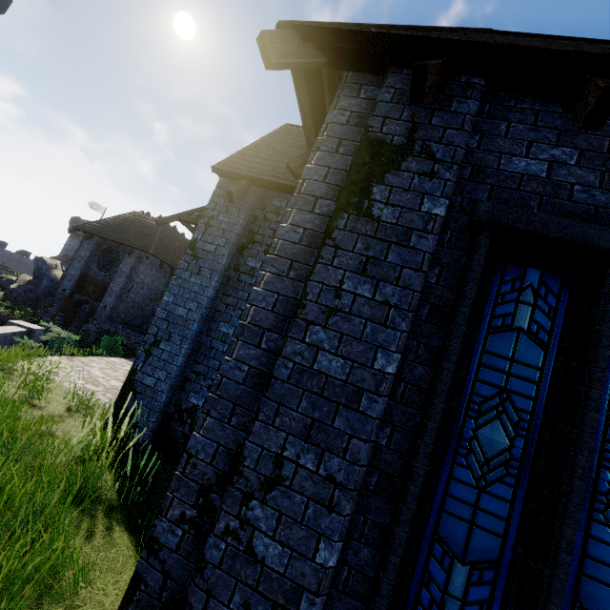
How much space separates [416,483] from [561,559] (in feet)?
3.36

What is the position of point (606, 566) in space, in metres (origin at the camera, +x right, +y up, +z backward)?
(2.22, -1.92, -2.24)

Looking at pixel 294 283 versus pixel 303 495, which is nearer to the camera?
pixel 303 495

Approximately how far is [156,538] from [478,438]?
2.93 metres

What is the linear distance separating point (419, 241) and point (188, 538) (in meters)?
3.29

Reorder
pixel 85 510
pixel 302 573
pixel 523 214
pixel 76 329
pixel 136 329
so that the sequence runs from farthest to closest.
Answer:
pixel 76 329
pixel 136 329
pixel 85 510
pixel 523 214
pixel 302 573

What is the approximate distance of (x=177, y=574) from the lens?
2582mm

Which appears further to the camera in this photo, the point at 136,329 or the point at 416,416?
the point at 136,329

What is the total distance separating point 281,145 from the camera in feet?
26.0

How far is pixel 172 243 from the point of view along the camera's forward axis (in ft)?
79.4

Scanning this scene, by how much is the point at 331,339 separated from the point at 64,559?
11.2ft

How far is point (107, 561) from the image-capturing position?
3.23m

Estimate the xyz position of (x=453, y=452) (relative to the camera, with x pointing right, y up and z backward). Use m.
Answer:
(1.25, -1.25, -2.58)

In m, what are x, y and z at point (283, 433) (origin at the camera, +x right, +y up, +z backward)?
(-0.18, -1.06, -2.53)

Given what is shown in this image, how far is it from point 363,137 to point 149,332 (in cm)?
548

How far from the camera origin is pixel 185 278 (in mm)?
6477

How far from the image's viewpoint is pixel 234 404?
2850 mm

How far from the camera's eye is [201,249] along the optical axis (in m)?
6.59

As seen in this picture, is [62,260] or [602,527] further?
[62,260]

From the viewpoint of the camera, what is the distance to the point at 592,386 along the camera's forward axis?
2.34 m

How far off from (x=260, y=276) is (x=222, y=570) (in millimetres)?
2479

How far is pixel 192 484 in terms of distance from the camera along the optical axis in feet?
8.99

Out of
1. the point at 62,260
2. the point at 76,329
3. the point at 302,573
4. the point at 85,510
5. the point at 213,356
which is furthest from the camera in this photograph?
the point at 62,260
